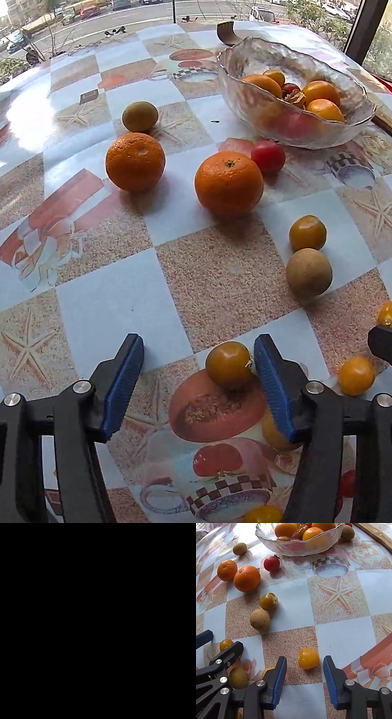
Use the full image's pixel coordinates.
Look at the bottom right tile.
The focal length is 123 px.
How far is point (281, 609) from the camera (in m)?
0.145
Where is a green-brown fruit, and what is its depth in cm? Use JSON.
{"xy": [347, 533], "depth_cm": 13.1}
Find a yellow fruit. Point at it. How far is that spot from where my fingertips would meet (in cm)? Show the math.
Where the fingertips would meet: at (305, 662), depth ≈ 12.9 cm
Yellow fruit: at (308, 658), depth ≈ 11.5 cm
Ahead = object depth − fingertip depth = 11.5 − 12.9 = -1.4 cm
Right of the fingertips ≈ 0.3 cm
Down from the fingertips ≈ -0.8 cm
Straight-line distance = √(ahead² + right² + down²) = √((-1.4)² + 0.3² + (-0.8)²) = 1.6 cm
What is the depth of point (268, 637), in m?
0.142
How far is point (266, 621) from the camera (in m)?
0.128
